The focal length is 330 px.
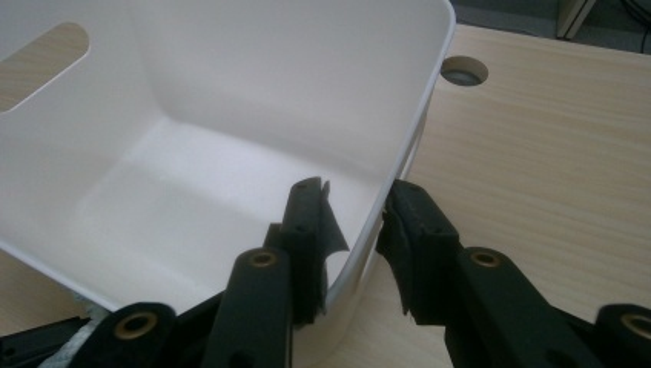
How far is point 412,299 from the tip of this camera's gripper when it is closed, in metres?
0.04

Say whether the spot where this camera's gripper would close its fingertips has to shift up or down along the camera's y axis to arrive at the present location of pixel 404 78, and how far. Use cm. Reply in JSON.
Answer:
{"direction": "up", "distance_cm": 7.2}

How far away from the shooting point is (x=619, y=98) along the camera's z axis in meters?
0.31

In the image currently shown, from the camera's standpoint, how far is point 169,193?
266 mm

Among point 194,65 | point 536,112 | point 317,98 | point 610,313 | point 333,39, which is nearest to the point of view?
point 610,313

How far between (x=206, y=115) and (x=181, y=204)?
0.08 m

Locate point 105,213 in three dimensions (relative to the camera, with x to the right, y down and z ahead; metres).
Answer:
(-0.171, 0.024, 0.258)

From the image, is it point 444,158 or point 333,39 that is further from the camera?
point 444,158

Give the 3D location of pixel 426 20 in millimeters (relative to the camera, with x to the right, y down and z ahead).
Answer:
(53, -86, 176)

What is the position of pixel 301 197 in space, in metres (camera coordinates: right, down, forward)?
(-0.006, 0.004, 0.090)

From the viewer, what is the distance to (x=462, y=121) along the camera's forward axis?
0.30 meters

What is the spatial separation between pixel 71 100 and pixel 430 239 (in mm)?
272

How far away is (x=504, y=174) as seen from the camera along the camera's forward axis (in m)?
0.27

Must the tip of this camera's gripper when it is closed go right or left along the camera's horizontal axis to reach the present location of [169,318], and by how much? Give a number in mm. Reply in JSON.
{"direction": "left", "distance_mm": 36}

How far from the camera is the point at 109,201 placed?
0.865 feet

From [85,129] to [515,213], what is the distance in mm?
331

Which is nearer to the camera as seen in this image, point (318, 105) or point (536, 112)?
point (318, 105)

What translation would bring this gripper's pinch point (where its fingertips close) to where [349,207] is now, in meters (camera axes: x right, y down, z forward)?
(0.010, 0.012, 0.140)

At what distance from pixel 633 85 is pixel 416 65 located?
0.27 meters

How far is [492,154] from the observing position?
28.2cm

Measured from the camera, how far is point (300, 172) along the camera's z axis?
0.27 metres

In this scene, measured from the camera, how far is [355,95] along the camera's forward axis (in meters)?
0.23

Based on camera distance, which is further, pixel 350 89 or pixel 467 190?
pixel 467 190

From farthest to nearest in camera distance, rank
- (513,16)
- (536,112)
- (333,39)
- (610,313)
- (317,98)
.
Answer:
(513,16), (536,112), (317,98), (333,39), (610,313)

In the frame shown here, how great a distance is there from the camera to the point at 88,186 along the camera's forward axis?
26.3 centimetres

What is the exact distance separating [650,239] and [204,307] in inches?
11.96

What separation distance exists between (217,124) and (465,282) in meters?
0.27
